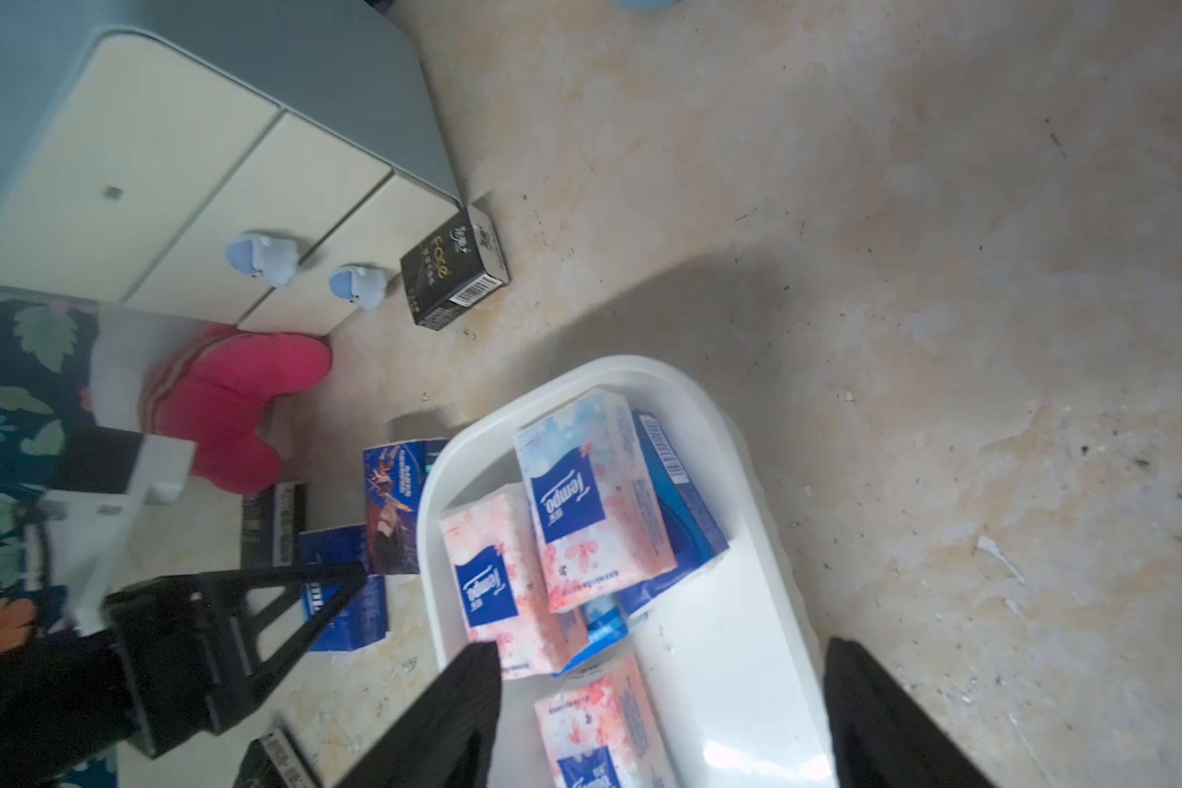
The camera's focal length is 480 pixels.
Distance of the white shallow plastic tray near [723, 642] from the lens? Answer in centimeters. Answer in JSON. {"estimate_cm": 23}
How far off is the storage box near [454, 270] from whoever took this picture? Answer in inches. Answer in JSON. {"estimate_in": 11}
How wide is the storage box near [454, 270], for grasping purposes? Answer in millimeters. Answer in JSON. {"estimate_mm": 68}
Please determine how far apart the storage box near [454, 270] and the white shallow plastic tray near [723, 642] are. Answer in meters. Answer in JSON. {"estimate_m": 0.24}
